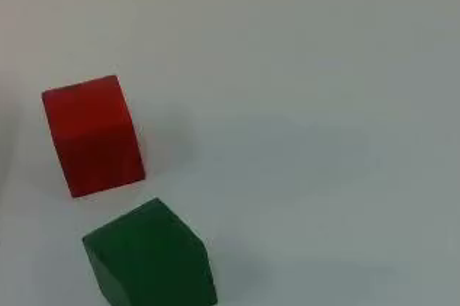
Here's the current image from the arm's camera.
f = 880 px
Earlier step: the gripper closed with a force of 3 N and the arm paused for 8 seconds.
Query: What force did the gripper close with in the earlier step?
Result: 3 N
Query: is the red cube seen at (x=93, y=134) thinner than 10 centimeters across
Result: yes
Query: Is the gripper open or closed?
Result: Can't tell, no fingers clearly visible
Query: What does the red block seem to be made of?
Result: It looks like painted wood or plastic, but it's hard to be sure which.
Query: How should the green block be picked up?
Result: Grip it gently on two opposite flat sides so it doesn't twist or slip.
